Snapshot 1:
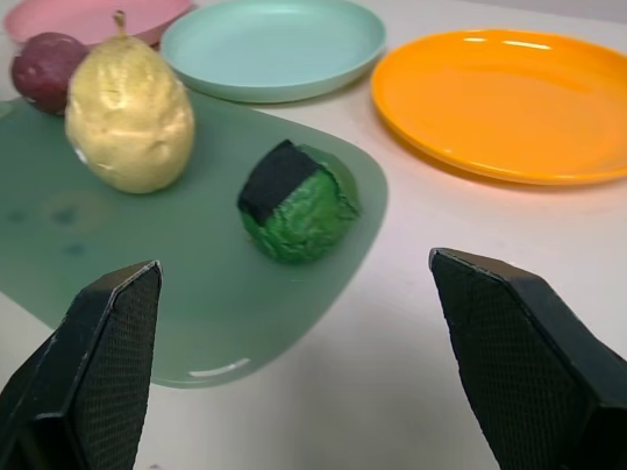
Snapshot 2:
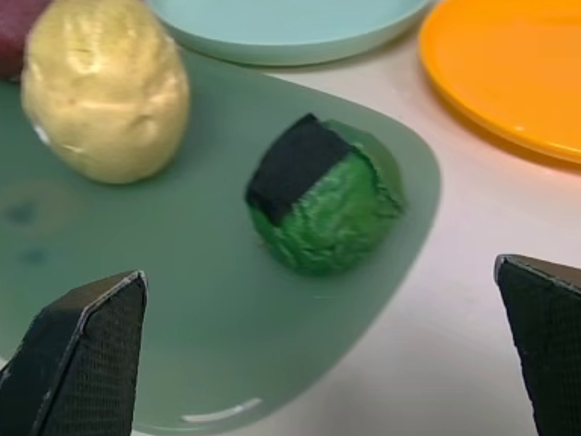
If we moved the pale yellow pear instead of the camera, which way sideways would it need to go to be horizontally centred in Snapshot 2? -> Right.
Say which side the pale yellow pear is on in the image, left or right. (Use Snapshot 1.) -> Left.
